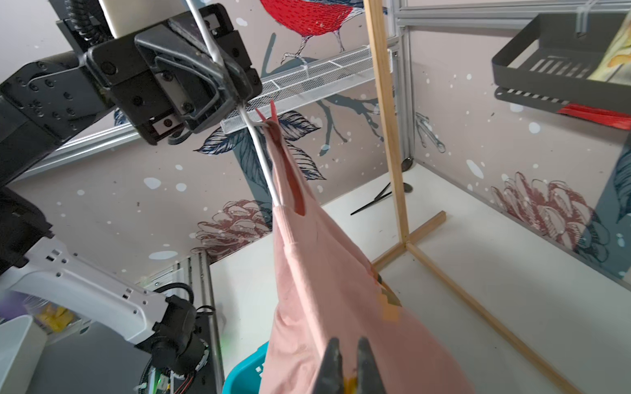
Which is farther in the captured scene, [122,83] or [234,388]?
[234,388]

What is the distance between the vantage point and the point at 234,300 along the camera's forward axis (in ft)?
2.232

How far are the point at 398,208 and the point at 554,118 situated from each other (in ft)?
1.160

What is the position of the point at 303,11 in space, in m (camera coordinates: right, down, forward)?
(-0.025, -0.420, 0.670)

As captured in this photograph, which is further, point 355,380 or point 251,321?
point 251,321

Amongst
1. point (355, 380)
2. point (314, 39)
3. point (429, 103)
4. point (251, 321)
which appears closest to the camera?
point (355, 380)

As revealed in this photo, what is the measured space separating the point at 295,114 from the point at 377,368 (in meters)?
0.750

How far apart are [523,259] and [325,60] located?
0.637 m

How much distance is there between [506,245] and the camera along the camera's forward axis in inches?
22.67

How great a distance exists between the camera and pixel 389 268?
0.619 metres

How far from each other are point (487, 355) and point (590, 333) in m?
0.174

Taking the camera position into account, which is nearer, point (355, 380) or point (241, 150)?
point (355, 380)

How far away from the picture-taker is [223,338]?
24.11 inches

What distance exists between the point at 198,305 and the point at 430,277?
0.548 meters

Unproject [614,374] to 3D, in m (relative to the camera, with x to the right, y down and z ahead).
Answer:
(0.449, 0.250, 0.366)

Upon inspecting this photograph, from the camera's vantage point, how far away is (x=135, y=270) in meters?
0.807

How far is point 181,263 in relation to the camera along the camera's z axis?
0.831m

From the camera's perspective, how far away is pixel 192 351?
21.62 inches

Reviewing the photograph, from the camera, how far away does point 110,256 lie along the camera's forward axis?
0.765 meters

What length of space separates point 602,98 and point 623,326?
0.376 meters

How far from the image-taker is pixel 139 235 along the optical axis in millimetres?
767

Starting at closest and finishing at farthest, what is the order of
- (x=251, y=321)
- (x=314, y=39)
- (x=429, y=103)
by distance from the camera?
(x=251, y=321) → (x=314, y=39) → (x=429, y=103)

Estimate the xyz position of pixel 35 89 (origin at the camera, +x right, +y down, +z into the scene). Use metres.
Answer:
(-0.243, -0.088, 0.268)
